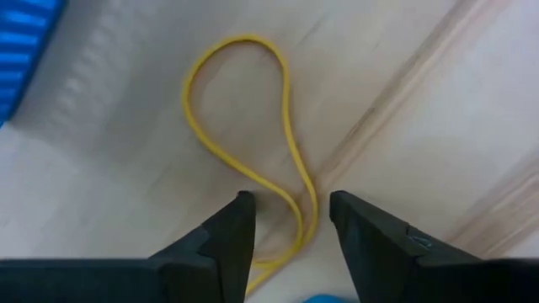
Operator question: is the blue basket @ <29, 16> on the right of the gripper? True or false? false
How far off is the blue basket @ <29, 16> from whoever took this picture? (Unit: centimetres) 8.4
